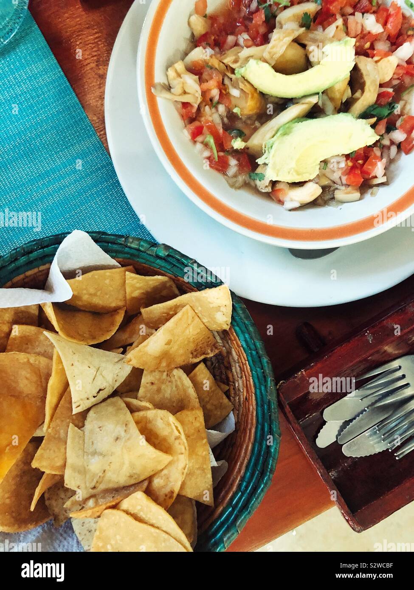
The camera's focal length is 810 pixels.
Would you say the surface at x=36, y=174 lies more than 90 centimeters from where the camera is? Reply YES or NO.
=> NO
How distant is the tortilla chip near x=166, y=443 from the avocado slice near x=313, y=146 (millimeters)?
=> approximately 218 millimeters
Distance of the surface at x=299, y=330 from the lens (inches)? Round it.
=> approximately 24 inches
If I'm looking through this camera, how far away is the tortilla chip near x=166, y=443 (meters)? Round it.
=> approximately 0.54 meters
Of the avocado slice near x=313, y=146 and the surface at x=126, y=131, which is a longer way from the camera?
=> the surface at x=126, y=131
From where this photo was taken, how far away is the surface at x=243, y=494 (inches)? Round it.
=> approximately 21 inches
